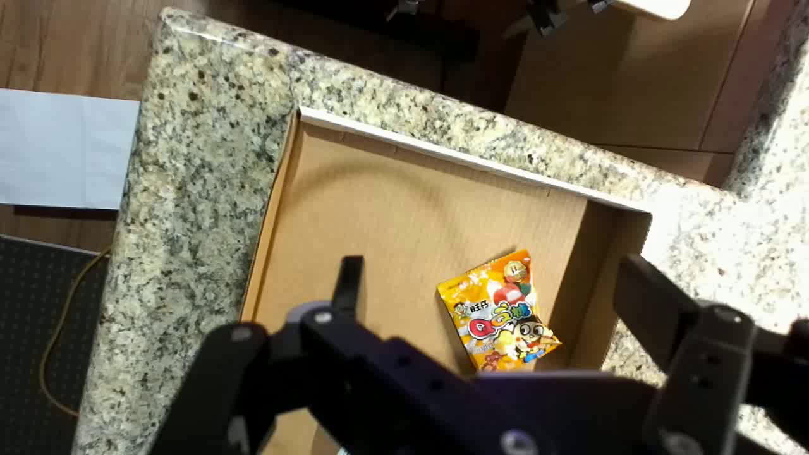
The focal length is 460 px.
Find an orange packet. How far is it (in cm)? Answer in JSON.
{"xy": [496, 309], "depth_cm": 43.3}
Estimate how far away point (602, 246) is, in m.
0.455
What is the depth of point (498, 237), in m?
0.423
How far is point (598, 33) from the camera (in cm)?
99.2
